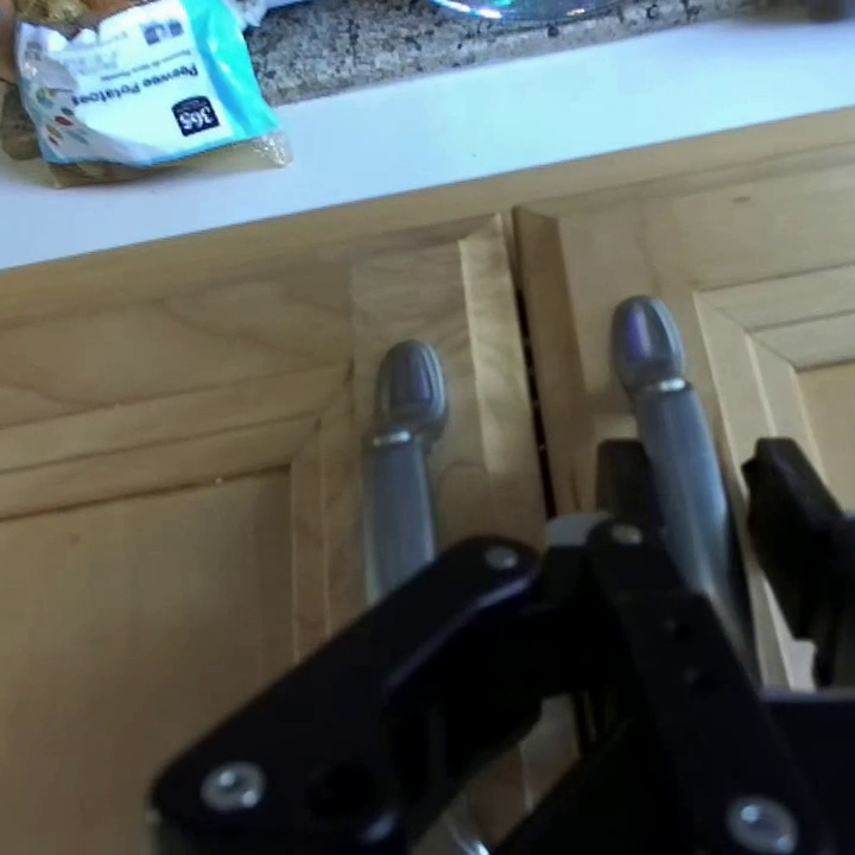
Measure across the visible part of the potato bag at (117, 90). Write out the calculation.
Physical size ≈ 16.0 cm
Edge pixels: (24, 108), (252, 65)
Size in pixels = √((252 − 24)² + (108 − 65)²) = 232 px
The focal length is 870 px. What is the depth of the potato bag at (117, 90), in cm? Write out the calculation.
Distance from the camera = focal length × physical size ÷ size in pixels = 870 × 16.0 ÷ 232 = 60.0 cm
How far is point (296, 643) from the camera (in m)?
0.181
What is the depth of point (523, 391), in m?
0.194
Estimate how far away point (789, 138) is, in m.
0.225
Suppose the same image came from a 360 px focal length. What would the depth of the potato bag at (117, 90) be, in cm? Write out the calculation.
Distance from the camera = focal length × physical size ÷ size in pixels = 360 × 16.0 ÷ 232 = 24.8 cm
